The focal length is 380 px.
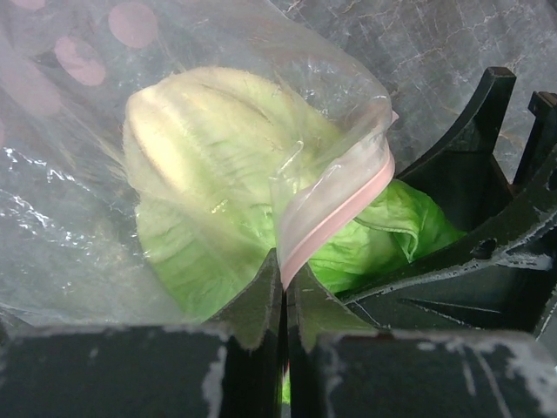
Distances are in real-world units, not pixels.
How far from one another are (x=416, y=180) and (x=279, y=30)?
5.03 inches

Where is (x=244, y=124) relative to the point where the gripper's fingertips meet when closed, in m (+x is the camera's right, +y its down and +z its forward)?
(-0.018, -0.057, 0.019)

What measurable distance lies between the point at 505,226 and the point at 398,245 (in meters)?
0.048

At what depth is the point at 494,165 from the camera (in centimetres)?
19.5

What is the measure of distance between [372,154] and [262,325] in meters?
0.090

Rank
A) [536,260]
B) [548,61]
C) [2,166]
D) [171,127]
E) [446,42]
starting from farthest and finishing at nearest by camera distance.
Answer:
[548,61] > [446,42] > [2,166] > [171,127] > [536,260]

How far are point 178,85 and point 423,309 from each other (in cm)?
14.9

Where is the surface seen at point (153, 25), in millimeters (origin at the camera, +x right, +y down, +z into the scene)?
(-72, -106, 218)

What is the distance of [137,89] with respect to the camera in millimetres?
217

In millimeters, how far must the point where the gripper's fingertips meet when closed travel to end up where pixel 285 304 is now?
51

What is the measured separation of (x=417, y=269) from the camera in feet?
0.504

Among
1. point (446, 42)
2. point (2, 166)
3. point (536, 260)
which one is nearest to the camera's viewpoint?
point (536, 260)

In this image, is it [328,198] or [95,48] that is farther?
[95,48]

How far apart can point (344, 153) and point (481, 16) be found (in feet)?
0.729

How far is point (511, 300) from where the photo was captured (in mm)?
150

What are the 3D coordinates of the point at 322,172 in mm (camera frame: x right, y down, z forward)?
(17, -14, 141)

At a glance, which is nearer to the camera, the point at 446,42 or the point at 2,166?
the point at 2,166

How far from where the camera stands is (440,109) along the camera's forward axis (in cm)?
27.0

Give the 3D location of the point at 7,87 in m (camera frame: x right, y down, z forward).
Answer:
(-0.143, -0.064, 0.201)

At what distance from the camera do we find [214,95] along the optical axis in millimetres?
172

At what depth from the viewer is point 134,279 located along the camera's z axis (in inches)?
8.89

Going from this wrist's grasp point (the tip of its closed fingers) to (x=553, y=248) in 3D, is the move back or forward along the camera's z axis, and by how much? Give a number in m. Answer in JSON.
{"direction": "back", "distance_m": 0.025}

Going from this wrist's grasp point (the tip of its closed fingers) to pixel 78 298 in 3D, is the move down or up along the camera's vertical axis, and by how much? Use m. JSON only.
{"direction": "down", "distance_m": 0.034}

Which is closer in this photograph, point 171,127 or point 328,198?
point 328,198

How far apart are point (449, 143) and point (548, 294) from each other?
9.2 cm

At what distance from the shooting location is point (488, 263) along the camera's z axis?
13.3 cm

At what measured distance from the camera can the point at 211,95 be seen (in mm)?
172
